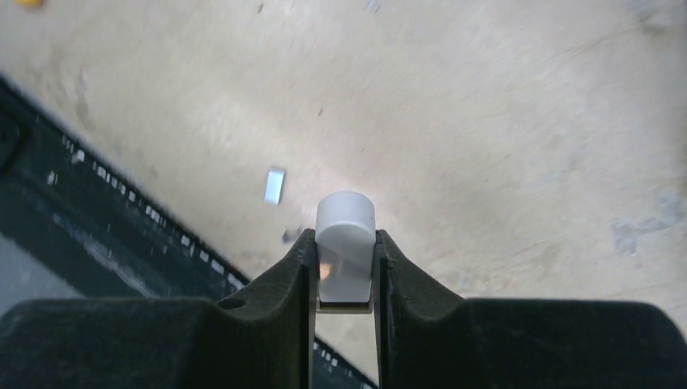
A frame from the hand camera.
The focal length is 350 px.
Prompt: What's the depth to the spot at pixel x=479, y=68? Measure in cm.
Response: 25.5 cm.

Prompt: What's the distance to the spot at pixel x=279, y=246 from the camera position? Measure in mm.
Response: 302 mm.

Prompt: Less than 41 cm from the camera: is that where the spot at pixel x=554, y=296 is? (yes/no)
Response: Yes.

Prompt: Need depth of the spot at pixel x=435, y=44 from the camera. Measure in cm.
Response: 25.3 cm.

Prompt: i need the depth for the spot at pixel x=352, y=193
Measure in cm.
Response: 12.9 cm.

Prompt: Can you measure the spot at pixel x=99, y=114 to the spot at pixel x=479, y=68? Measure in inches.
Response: 11.8 in.

